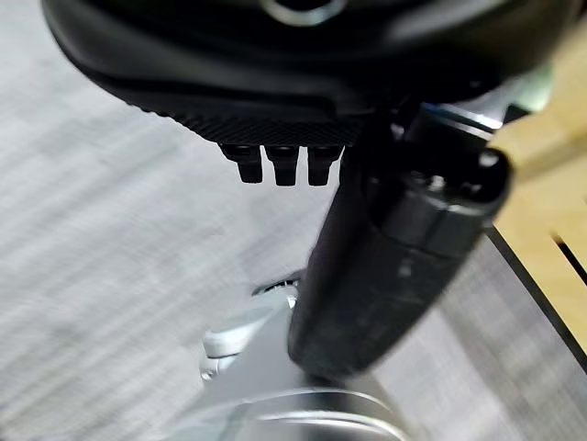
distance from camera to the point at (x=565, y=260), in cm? 49.3 centimetres
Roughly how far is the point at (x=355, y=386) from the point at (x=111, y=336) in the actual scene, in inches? 24.7 inches
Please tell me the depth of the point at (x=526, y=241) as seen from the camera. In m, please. 0.542 metres
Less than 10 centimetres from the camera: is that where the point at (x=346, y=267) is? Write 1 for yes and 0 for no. 1
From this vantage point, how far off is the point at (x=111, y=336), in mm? 574 millimetres
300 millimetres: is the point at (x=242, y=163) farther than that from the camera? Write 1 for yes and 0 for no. 0
